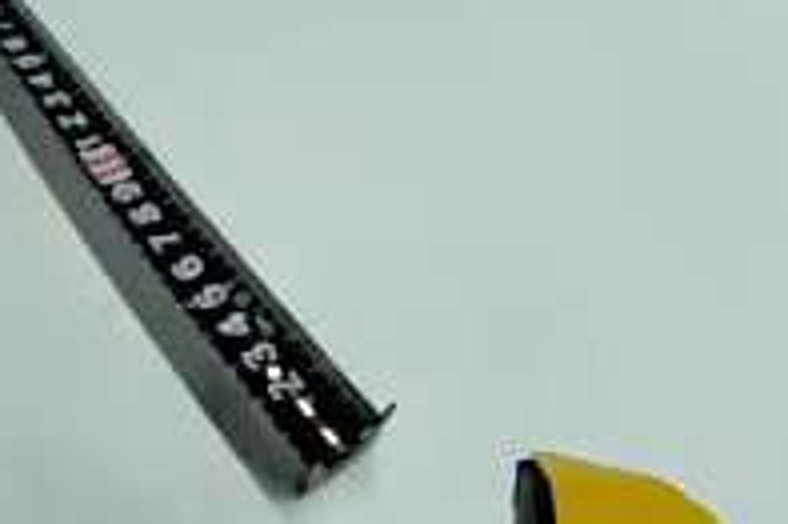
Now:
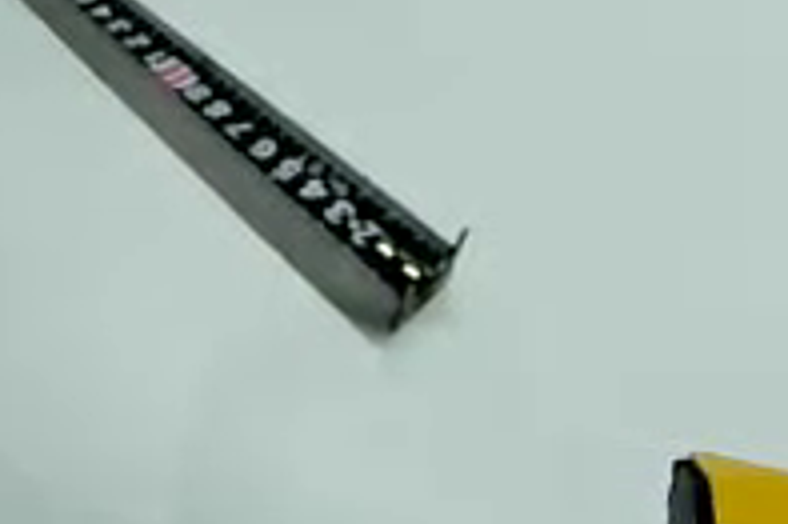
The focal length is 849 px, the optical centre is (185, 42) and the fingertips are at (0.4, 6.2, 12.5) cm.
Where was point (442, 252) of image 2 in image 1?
[368, 418]
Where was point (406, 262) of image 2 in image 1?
[325, 425]
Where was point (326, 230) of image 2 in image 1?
[239, 377]
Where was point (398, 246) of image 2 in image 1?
[319, 404]
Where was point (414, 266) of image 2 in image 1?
[333, 430]
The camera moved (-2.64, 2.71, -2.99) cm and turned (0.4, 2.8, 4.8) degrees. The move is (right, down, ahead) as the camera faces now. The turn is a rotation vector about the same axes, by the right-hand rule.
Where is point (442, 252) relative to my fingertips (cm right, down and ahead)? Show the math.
In image 1: (368, 418)
Lens distortion: too large to triangulate
Depth ≈ 20.2 cm
Right of the camera ≈ 6.5 cm
Down from the camera ≈ 5.3 cm
Offset = (right, down, depth) − fingertips = (6.5, 5.3, 20.2) − (0.4, 6.2, 12.5) = (6.1, -0.9, 7.7) cm
Between the fingers? no
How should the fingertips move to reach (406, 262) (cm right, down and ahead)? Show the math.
In image 1: (325, 425)
Lens distortion: too large to triangulate
Depth ≈ 20.1 cm
Right of the camera ≈ 5.5 cm
Down from the camera ≈ 5.4 cm
Offset = (right, down, depth) − fingertips = (5.5, 5.4, 20.1) − (0.4, 6.2, 12.5) = (5.1, -0.8, 7.6) cm
Between the fingers? no
